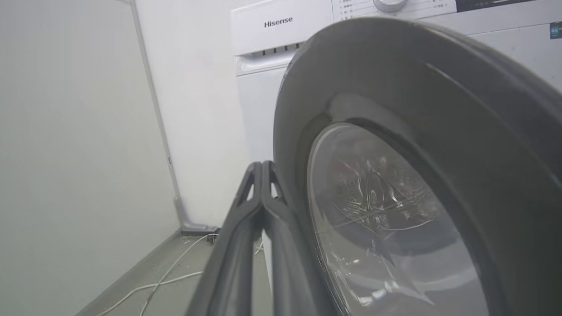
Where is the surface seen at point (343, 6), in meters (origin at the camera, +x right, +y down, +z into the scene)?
(0.113, -0.276, 0.420)

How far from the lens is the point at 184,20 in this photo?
1.037m

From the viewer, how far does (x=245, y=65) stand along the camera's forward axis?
47.4 cm

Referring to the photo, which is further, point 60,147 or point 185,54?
point 185,54

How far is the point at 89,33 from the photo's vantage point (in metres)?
0.805

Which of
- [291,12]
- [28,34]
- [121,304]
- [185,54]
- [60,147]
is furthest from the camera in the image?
[185,54]

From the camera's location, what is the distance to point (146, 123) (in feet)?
3.602

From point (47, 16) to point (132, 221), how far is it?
2.643 ft

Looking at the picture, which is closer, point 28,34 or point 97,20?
point 28,34

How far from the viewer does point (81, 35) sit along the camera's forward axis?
77.7cm

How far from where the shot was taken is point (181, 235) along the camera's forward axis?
1.336 metres

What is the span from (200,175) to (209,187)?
82 millimetres

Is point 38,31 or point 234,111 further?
point 234,111

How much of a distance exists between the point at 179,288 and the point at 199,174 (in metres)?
0.531

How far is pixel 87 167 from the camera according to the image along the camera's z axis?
829 millimetres

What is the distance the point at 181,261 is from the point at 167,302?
0.825 feet

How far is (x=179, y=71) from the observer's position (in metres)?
1.108

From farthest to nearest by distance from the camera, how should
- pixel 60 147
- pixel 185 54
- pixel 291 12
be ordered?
pixel 185 54 → pixel 60 147 → pixel 291 12

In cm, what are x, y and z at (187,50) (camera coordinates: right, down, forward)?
(-43.9, -50.3, 107.2)

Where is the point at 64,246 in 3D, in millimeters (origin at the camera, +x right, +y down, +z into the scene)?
(-731, 301, 754)

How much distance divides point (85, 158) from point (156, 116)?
404 mm

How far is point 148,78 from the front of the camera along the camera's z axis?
110.4 centimetres

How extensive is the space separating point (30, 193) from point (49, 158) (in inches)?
4.60
